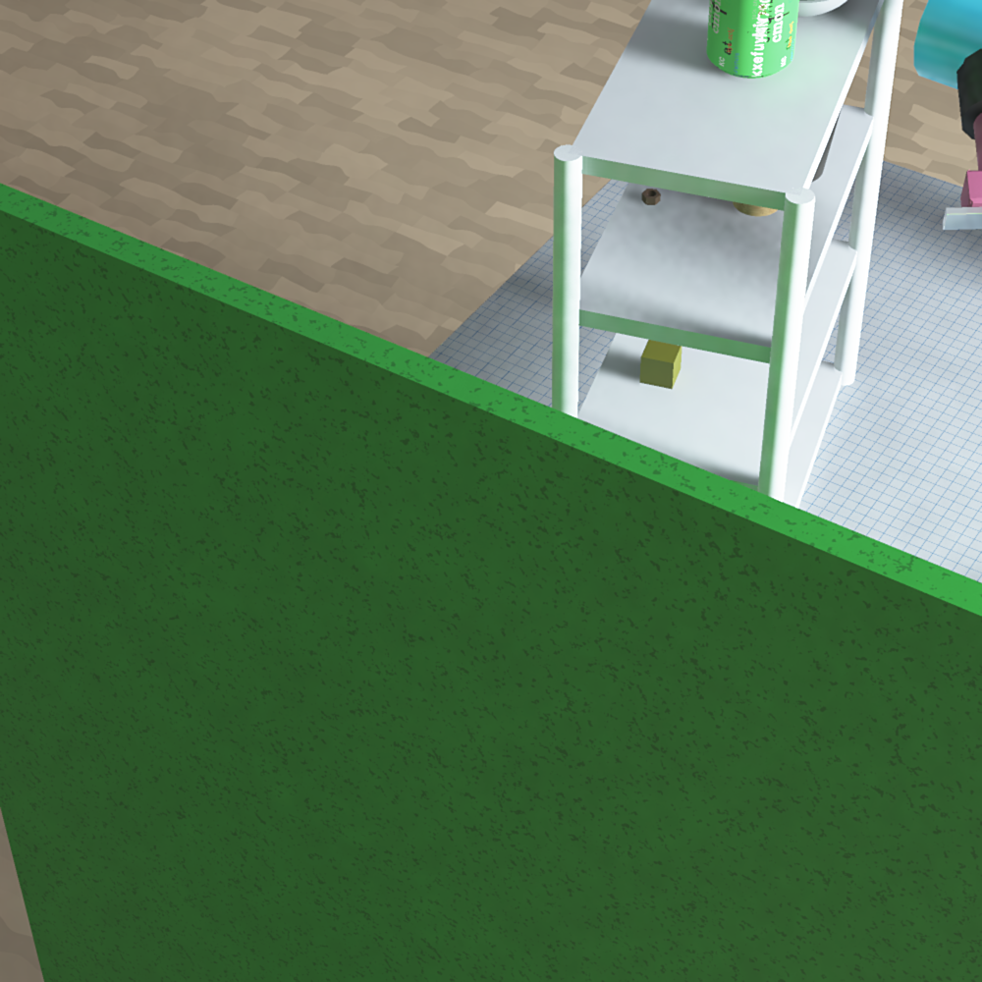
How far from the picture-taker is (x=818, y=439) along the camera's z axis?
197.0 centimetres

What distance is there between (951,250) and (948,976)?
43.67 inches

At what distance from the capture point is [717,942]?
132.3 centimetres

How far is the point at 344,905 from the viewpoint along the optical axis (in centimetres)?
155.0

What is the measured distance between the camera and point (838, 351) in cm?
202.5

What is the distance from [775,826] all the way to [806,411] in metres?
0.821

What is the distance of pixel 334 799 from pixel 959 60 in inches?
27.78

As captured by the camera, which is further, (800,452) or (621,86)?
(800,452)

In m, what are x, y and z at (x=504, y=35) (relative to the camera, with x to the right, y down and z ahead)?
(0.023, -0.787, 3.900)

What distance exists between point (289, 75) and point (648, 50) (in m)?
2.223

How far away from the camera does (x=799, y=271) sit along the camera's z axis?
5.155 ft

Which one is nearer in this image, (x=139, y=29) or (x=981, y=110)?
(x=981, y=110)

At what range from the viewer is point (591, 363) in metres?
2.073

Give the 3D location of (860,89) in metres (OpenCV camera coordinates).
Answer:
(0.617, -0.669, 3.764)

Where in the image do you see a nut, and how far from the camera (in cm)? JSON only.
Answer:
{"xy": [651, 196], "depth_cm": 176.0}

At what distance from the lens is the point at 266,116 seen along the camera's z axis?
3727 millimetres

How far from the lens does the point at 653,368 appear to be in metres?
1.804

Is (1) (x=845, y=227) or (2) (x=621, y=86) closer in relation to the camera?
(2) (x=621, y=86)
